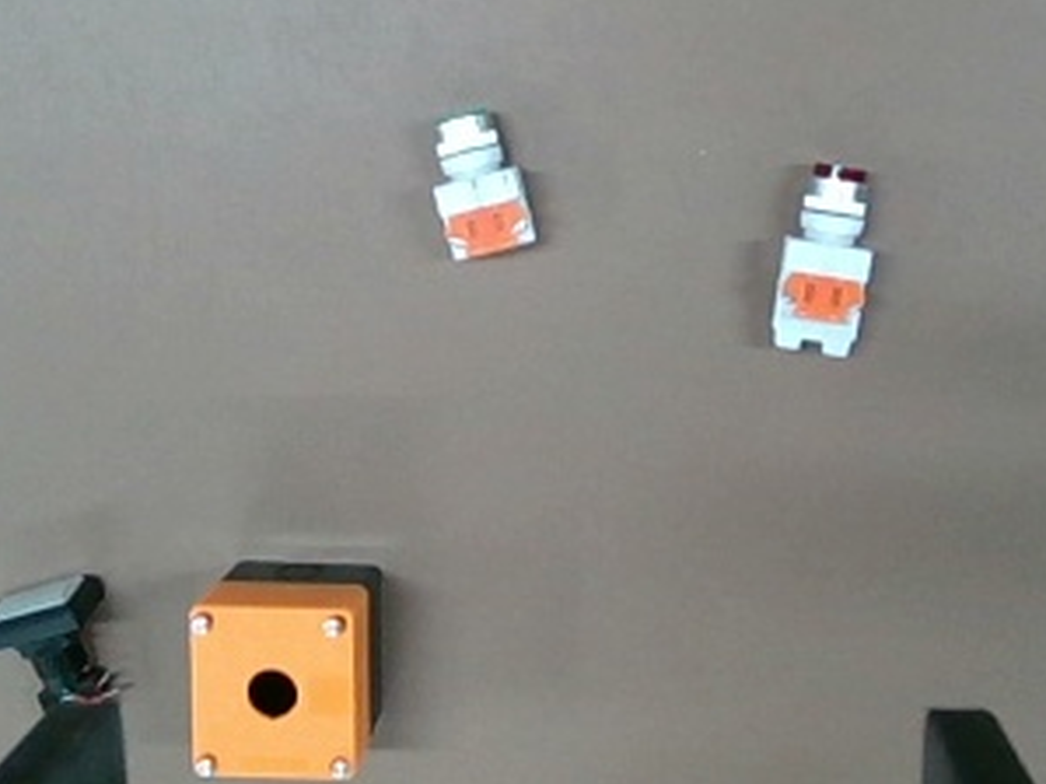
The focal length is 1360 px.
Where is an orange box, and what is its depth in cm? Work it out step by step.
Pixel: (285, 642)
Endpoints: (194, 672), (379, 672)
Apparent size = 379 - 194 = 185 px
Physical size: about 7.9 cm
Distance from the camera = focal length * physical size / apparent size = 1360 * 7.9 / 185 = 58.1 cm
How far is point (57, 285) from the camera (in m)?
0.629
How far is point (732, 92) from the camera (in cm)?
61.2
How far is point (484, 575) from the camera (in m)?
0.639
